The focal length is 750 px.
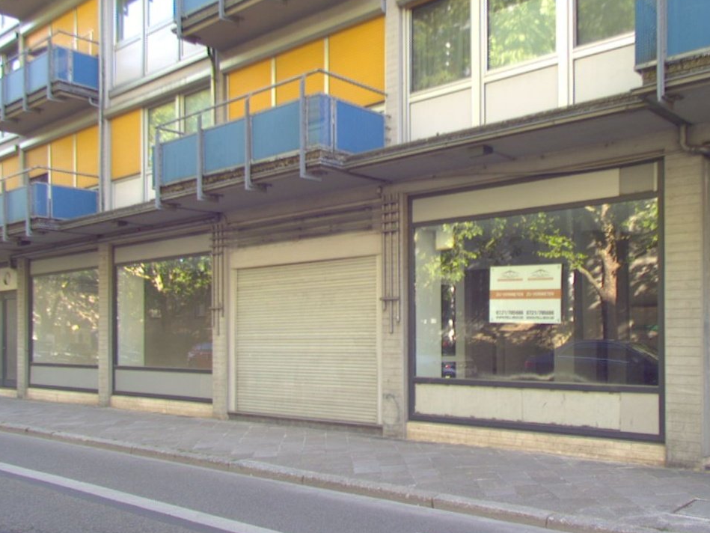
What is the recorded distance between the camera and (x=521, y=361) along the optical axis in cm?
2014

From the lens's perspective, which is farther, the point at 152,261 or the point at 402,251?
the point at 152,261

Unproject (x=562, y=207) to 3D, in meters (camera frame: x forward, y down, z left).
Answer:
(8.95, -0.68, -2.48)

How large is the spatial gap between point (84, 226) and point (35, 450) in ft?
16.6

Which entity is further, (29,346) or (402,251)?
(29,346)

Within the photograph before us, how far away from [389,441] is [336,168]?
3680 millimetres

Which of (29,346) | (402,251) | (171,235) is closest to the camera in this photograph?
(402,251)

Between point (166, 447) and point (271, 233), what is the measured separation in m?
3.83

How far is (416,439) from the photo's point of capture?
10.1 metres

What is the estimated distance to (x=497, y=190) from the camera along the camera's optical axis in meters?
9.58

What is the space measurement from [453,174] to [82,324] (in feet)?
42.8

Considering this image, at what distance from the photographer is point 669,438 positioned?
7.83m

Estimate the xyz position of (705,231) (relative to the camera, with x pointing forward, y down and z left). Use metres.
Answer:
(7.72, -0.34, -3.63)

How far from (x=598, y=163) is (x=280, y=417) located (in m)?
6.35

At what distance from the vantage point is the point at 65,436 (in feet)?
39.3

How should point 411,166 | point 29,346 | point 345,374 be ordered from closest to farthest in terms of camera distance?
point 411,166 → point 345,374 → point 29,346

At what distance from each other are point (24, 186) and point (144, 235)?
587 cm

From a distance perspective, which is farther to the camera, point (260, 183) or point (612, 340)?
point (612, 340)

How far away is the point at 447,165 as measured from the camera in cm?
974

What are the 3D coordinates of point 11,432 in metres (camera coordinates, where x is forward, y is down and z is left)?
(13.28, 2.88, 6.13)

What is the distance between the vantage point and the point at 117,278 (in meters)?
16.0

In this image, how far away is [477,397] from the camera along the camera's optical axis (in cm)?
958

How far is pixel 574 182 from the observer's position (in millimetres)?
8854
